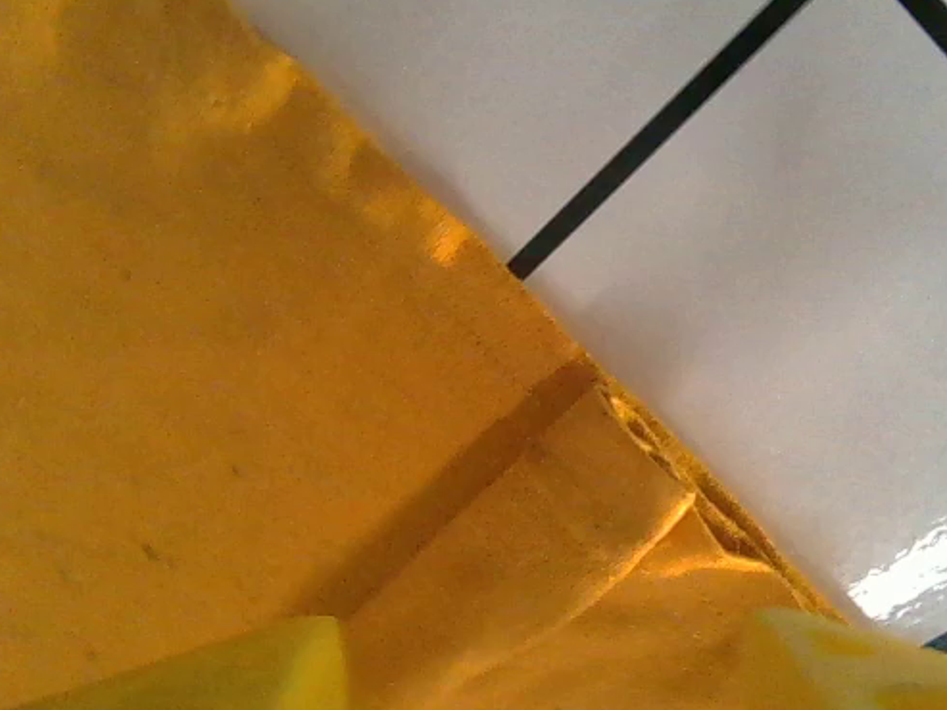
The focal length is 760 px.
For alignment with the cloth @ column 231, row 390, how should the TCP move across and up or down in its own frame?

0.061 meters to the left; 0.002 meters up

How much reach is still needed along the approach axis to get level with the cloth?

0.065 meters

